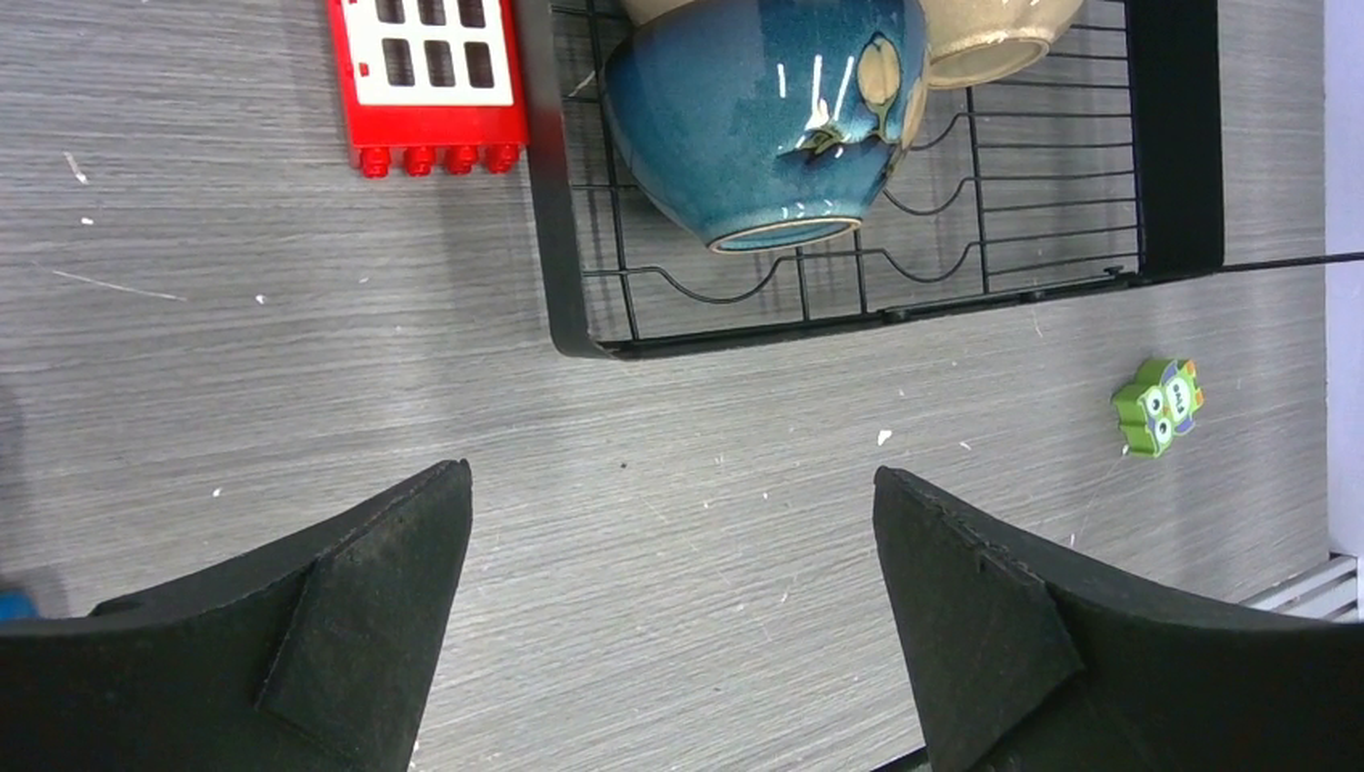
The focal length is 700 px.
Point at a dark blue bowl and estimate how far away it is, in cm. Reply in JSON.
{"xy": [764, 92], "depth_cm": 21.3}
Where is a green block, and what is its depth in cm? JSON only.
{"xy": [1157, 402], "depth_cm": 47.3}
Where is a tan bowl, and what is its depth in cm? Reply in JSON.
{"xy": [991, 36], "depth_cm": 29.0}
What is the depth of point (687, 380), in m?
0.336
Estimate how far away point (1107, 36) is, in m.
0.464
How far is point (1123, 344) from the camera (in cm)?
48.4
